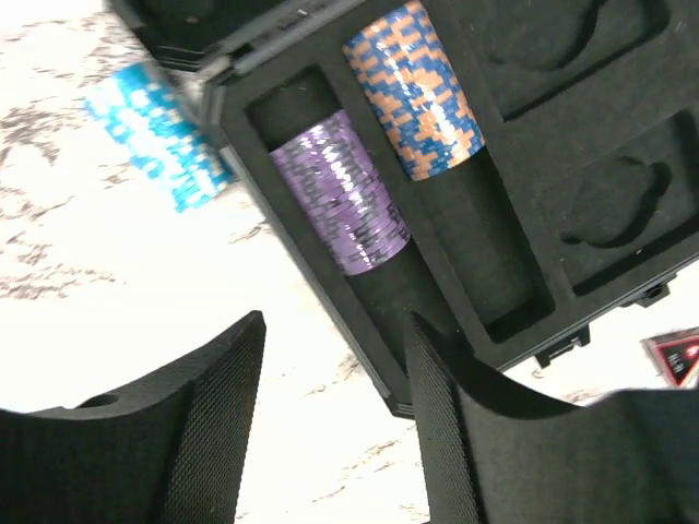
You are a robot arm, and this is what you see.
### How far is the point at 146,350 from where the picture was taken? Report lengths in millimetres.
It's roughly 277 mm from the lens.

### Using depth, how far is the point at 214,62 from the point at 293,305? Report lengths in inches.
About 5.9 in, straight-line.

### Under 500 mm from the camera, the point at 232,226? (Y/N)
Y

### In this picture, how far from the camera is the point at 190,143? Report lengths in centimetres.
The camera is 20.5 cm from the point at 190,143.

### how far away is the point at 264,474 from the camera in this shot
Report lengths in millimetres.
329 mm or so.

